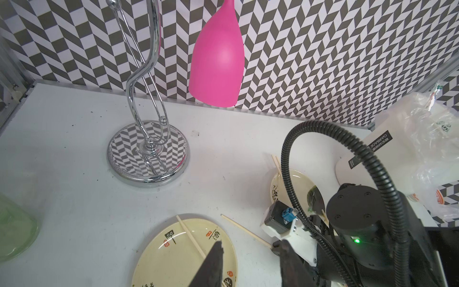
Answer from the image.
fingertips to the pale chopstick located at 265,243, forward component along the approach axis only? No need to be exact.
155 mm
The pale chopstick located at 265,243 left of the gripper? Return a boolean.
False
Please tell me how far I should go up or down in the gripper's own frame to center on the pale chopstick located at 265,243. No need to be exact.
Down 212 mm
